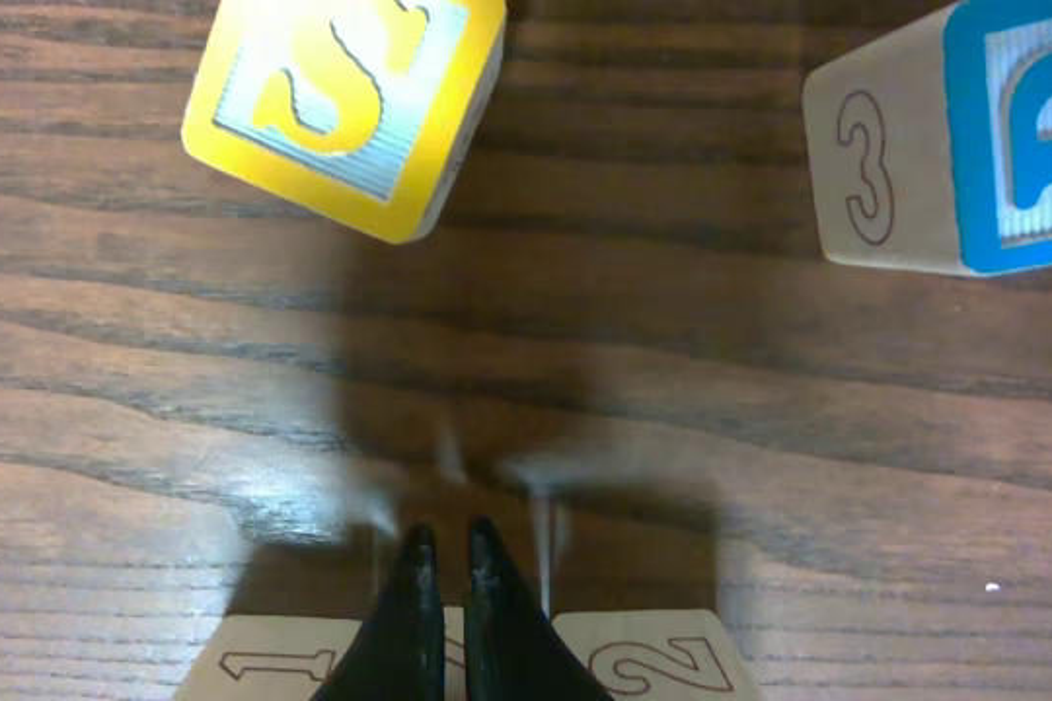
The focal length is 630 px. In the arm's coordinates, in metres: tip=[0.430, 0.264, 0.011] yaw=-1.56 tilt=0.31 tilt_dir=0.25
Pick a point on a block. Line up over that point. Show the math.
Block: at (936, 106)
Spot straight below the gripper: (441, 532)
Error right in the picture ≈ 0.056 m
Error up in the picture ≈ 0.064 m
Picture right, in the arm's axes = (cos(yaw), sin(yaw)) = (cos(-1.56), sin(-1.56)) = (0.011, -1.000)
Picture up, in the arm's axes = (-sin(yaw), cos(yaw)) = (1.000, 0.011)
Move = error right · picture right + error up · picture up = 0.056 · (0.011, -1.000) + 0.064 · (1.000, 0.011) = (0.065, -0.055) m
New position = tip + move = (0.430, 0.264) + (0.065, -0.055) = (0.495, 0.209) m
Distance to move = √(0.065² + (-0.055)²) = 0.085 m
Lined up to begin with (within 0.02 m)? 0.085 ≥ 0.02, so no
